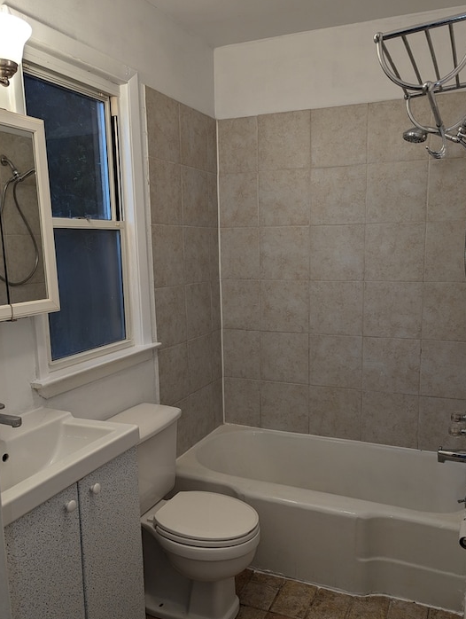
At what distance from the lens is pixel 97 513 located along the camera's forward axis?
62.9 inches

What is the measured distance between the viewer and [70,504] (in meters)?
1.46

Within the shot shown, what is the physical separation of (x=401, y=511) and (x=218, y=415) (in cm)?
127

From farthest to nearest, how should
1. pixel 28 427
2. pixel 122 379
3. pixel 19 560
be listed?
pixel 122 379 > pixel 28 427 > pixel 19 560

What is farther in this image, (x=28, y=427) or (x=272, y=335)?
(x=272, y=335)

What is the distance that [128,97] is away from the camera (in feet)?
7.46

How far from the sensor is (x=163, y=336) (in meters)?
2.58

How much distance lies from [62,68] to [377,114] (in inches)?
60.4

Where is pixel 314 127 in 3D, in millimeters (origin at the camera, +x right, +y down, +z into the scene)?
(432, -967, 2811)

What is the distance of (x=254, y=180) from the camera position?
2973 millimetres

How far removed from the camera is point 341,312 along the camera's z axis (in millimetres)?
2868

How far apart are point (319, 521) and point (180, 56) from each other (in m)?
2.31

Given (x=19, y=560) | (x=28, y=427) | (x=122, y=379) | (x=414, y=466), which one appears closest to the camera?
(x=19, y=560)

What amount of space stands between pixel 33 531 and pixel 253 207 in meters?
2.10

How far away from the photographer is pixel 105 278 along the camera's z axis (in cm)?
228

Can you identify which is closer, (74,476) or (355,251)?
(74,476)

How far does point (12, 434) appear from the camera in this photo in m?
1.67

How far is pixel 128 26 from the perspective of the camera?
7.43ft

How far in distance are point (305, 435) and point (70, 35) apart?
7.47 ft

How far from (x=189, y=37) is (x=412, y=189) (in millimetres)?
1371

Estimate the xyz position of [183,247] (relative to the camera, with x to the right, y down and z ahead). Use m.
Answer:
(-0.25, -0.32, 2.72)

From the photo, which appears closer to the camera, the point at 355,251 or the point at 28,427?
the point at 28,427

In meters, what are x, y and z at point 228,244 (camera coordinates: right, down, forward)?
(-0.03, -0.38, 3.09)
